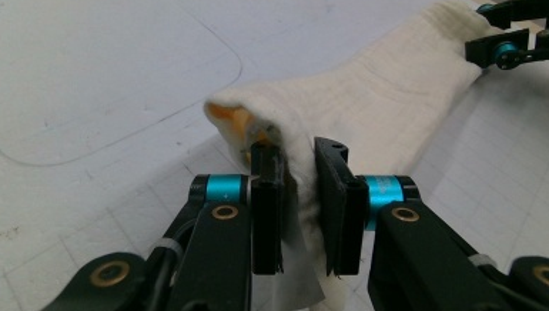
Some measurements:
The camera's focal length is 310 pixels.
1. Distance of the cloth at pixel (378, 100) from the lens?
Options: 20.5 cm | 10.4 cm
20.5 cm
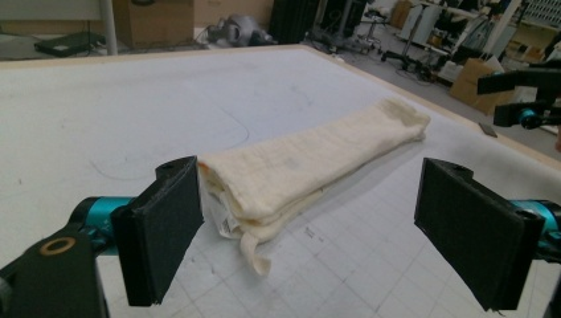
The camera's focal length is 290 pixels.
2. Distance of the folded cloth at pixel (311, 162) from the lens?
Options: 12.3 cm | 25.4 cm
25.4 cm
